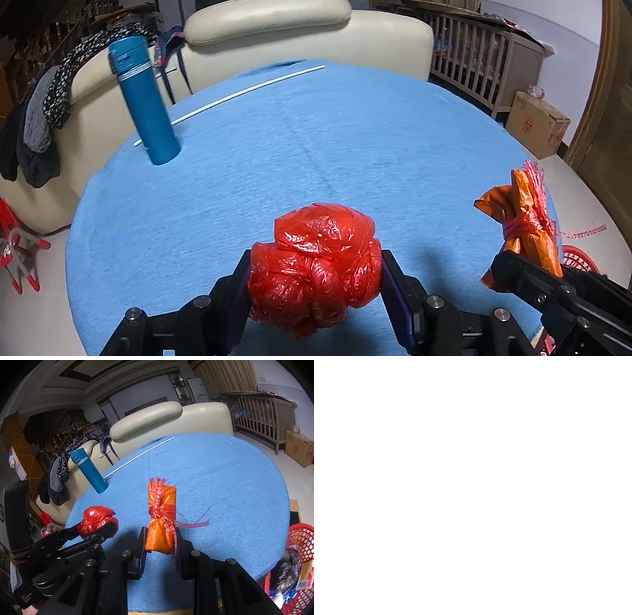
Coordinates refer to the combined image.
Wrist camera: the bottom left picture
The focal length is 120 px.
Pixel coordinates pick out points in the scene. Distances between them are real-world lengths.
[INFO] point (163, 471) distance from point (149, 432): 461 millimetres
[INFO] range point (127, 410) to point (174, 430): 4087 millimetres
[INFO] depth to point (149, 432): 712 millimetres
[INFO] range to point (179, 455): 459 millimetres
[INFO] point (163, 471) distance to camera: 411 millimetres
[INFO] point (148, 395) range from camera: 3132 millimetres
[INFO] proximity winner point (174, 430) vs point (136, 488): point (136, 488)
